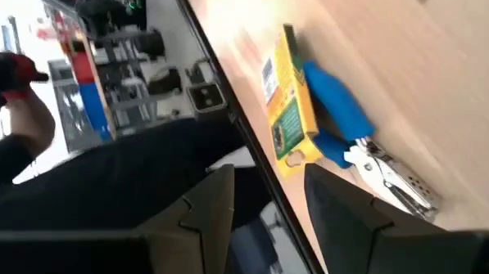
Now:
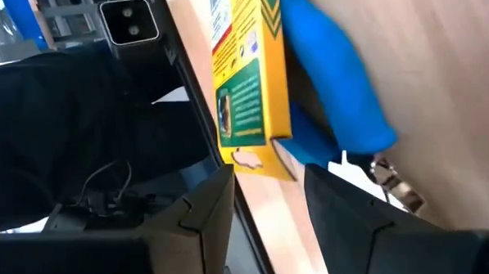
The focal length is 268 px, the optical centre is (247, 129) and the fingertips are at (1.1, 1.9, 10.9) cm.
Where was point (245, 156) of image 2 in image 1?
[294, 157]
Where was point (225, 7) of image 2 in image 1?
[273, 78]
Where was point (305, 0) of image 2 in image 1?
[316, 67]
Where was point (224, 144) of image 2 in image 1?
[280, 156]
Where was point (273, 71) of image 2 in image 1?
[303, 100]
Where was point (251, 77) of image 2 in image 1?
[291, 107]
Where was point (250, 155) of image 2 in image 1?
[297, 154]
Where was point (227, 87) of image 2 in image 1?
[278, 119]
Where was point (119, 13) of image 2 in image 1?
[200, 92]
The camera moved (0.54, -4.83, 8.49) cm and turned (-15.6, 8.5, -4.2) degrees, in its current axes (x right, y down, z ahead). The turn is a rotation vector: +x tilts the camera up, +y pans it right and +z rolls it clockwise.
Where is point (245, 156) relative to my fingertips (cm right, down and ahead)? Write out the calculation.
Same point in image 1: (294, 157)
Lens distortion: small
Without the rotation = (294, 157) rotated by (15.6, -8.5, 4.2) degrees = (254, 85)
Disparity in y = 85 - 156 = -71 px
Pixels from centre = 85 - 129 = -44 px
Depth = (focal length * move down - pixels from centre * move ahead) / disparity = (268 * (-4.83) - (-44) * 8.49) / (-71) = (-1294.44 - (-373.56)) / (-71) = -920.88 / (-71) = 13.0 cm
Right of the camera = (x - centre x) * depth / focal length = (245 - 247) * 13.0 / 268 = -0.1 cm
Down from the camera = (y - centre y) * depth / focal length = (156 - 129) * 13.0 / 268 = 1.3 cm
Offset = (right, down, depth) - fingertips = (-0.1, 1.3, 13.0) - (1.1, 1.9, 10.9) = (-1.2, -0.6, 2.1) cm
If I closed now, would that point be between the fingertips? no
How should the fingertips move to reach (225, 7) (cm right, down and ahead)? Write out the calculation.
Same point in image 1: (273, 78)
Lens distortion: small
Without the rotation = (273, 78) rotated by (15.6, -8.5, 4.2) degrees = (240, -3)
Disparity in x = 240 - 225 = 15 px
Pixels from centre = 240 - 247 = -7 px
Depth = (focal length * move right - pixels from centre * move ahead) / disparity = (268 * 0.54 - (-7) * 8.49) / 15 = (144.72 - (-59.43)) / 15 = 204.15 / 15 = 13.6 cm
Right of the camera = (x - centre x) * depth / focal length = (225 - 247) * 13.6 / 268 = -1.1 cm
Down from the camera = (y - centre y) * depth / focal length = (7 - 129) * 13.6 / 268 = -6.2 cm
Offset = (right, down, depth) - fingertips = (-1.1, -6.2, 13.6) - (1.1, 1.9, 10.9) = (-2.2, -8.1, 2.7) cm
If I closed now, would that point be between the fingertips? no
